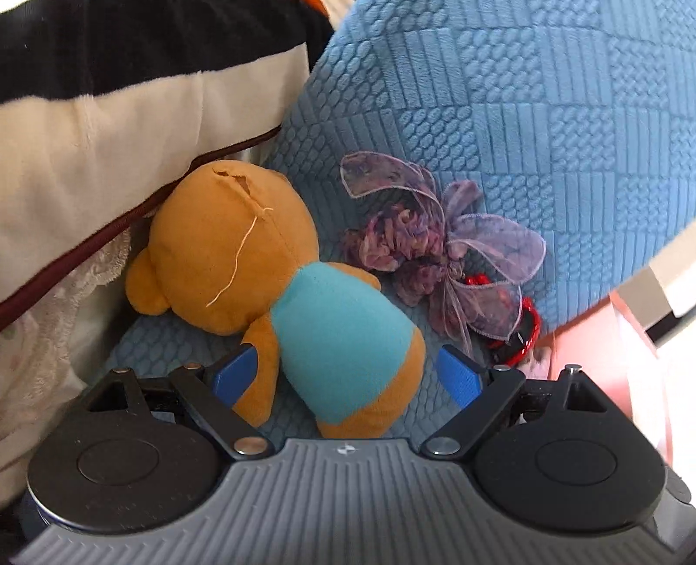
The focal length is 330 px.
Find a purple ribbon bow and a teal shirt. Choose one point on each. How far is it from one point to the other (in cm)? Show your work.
Purple ribbon bow: at (424, 246), depth ≈ 27.8 cm
Teal shirt: at (344, 340), depth ≈ 18.7 cm
Gap in the image plane ≈ 9.3 cm
Depth gap = 27.8 − 18.7 = 9.1 cm
Total distance = √(gap in the image plane² + depth gap²) = √(9.3² + 9.1²) = 13.0 cm
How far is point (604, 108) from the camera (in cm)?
17.9
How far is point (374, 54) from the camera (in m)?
0.212
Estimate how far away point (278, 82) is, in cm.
24.3
